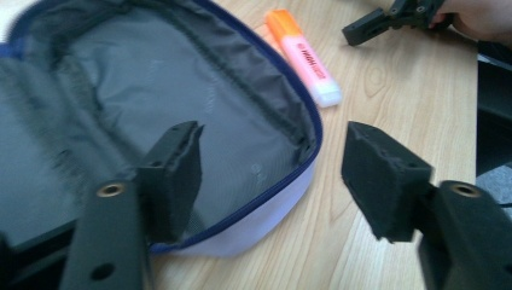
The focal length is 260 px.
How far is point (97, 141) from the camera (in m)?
0.168
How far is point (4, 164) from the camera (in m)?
0.134
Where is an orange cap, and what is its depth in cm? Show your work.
Pixel: (281, 23)
Opposite edges: (271, 31), (293, 18)
Apparent span = sqrt((293 - 271)^2 + (31 - 18)^2) = 26 px
Real span: about 2.5 cm
Depth = focal length * real span / apparent span = 260 * 2.5 / 26 = 25.0 cm
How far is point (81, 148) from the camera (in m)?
0.155
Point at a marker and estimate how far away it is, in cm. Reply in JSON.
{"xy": [324, 90], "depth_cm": 21.8}
